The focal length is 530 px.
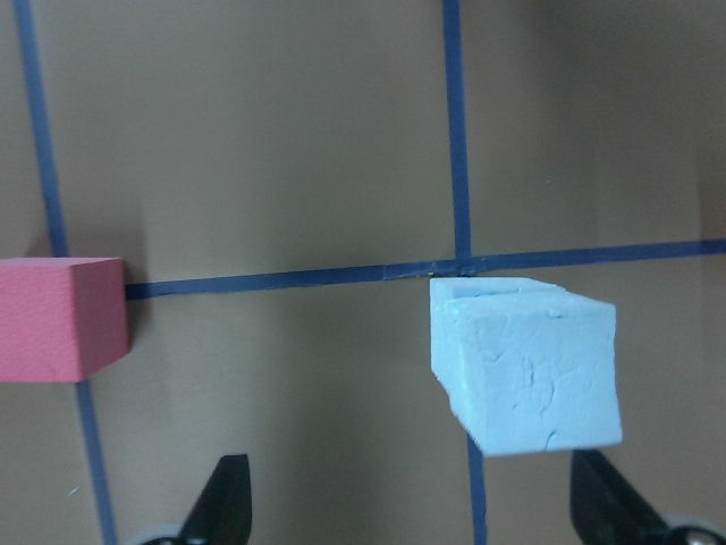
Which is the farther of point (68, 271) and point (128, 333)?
point (128, 333)

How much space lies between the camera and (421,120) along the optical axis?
0.29 meters

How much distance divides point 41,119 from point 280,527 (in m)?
0.28

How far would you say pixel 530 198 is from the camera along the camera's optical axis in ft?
0.98

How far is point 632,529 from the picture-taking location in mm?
107

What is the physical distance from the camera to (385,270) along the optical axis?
304mm

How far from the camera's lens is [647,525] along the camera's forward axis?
0.346ft

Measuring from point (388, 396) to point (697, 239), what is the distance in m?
0.20

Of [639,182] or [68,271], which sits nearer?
[68,271]

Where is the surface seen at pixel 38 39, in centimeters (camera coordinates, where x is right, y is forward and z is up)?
(-17.9, 28.2, 12.4)

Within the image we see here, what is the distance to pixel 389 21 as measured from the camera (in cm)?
28.4

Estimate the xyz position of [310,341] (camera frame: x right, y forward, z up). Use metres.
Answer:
(-0.036, 0.310, -0.041)

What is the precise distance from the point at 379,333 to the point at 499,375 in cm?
11.1

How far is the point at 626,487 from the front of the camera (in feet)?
0.39

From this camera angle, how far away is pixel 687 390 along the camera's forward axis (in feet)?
1.06

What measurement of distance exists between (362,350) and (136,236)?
14.4cm

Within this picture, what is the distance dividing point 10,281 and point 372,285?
7.28 inches

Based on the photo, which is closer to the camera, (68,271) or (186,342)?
(68,271)

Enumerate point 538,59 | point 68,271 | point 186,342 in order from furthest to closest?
1. point 186,342
2. point 538,59
3. point 68,271

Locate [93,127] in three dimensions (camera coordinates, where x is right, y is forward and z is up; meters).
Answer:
(-0.153, 0.290, 0.079)

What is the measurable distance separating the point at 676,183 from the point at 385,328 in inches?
7.30

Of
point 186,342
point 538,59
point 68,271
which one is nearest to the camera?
point 68,271

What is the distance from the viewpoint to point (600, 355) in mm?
209
